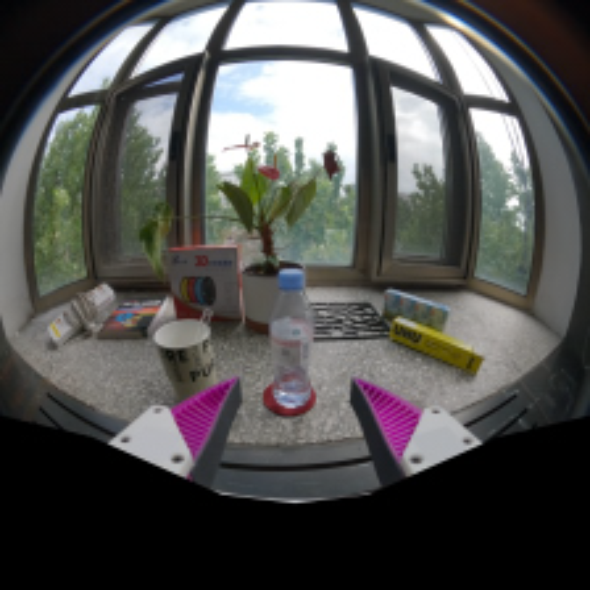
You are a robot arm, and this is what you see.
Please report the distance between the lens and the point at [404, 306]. Approx. 60.7cm
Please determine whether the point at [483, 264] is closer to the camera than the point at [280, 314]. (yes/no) No
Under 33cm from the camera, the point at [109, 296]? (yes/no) No
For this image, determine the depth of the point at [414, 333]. Approx. 49.2cm
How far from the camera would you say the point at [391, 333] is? Approx. 54.2cm
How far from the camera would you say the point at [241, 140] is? Approx. 75.0cm
